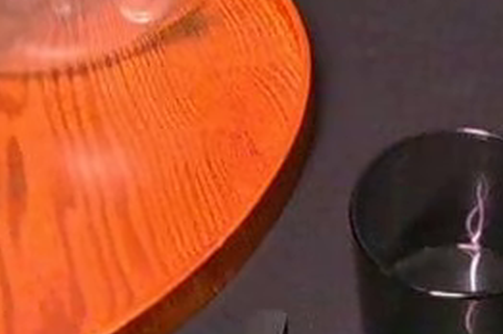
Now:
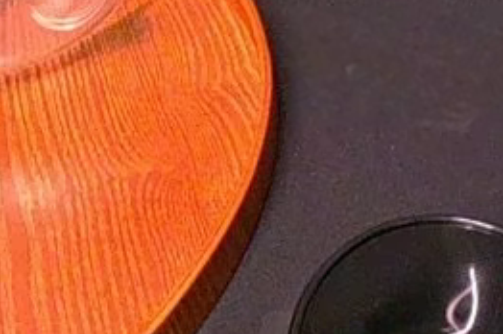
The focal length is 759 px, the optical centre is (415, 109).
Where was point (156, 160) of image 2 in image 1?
[219, 121]
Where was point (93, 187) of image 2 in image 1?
[170, 142]
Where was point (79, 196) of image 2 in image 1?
[160, 149]
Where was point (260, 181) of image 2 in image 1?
[304, 132]
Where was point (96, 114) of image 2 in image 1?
[168, 89]
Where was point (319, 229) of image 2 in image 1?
[352, 168]
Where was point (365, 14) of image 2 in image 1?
[382, 9]
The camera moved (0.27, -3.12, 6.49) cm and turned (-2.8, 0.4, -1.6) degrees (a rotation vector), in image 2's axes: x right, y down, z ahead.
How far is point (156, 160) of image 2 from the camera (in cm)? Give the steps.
In image 1: (219, 121)
Lens distortion: small
With the camera's turn undone = (219, 121) rotated by (2.8, -0.4, 1.6) degrees = (213, 78)
Shift in y = 78 - 160 = -82 px
Pixels from centre = 78 - 109 = -31 px
Depth = (focal length * move down - pixels from centre * move ahead) / shift = (759 * (-3.12) - (-31) * 6.49) / (-82) = (-2368.08 - (-201.19)) / (-82) = -2166.89 / (-82) = 26.4 cm
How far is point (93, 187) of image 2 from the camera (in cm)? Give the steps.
In image 1: (170, 142)
Lens distortion: small
With the camera's turn undone = (170, 142) rotated by (2.8, -0.4, 1.6) degrees = (164, 98)
Shift in y = 98 - 187 = -89 px
Pixels from centre = 98 - 109 = -11 px
Depth = (focal length * move down - pixels from centre * move ahead) / shift = (759 * (-3.12) - (-11) * 6.49) / (-89) = (-2368.08 - (-71.39)) / (-89) = -2296.69 / (-89) = 25.8 cm
